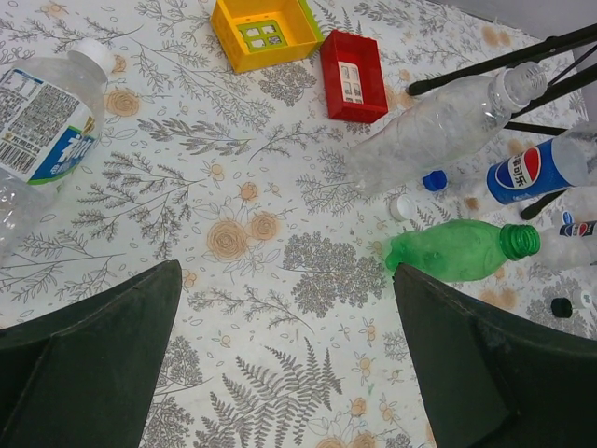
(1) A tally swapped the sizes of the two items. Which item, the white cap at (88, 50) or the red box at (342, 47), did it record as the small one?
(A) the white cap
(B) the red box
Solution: B
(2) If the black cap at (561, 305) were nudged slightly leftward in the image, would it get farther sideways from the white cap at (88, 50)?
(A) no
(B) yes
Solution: A
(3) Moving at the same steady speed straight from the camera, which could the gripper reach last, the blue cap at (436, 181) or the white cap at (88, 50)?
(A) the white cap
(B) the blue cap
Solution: B
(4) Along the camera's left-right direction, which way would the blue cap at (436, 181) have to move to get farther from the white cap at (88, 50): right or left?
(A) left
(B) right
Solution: B
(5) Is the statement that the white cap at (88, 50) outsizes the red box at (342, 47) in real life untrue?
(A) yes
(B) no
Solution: A
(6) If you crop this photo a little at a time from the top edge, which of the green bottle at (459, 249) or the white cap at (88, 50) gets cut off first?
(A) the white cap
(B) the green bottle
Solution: A
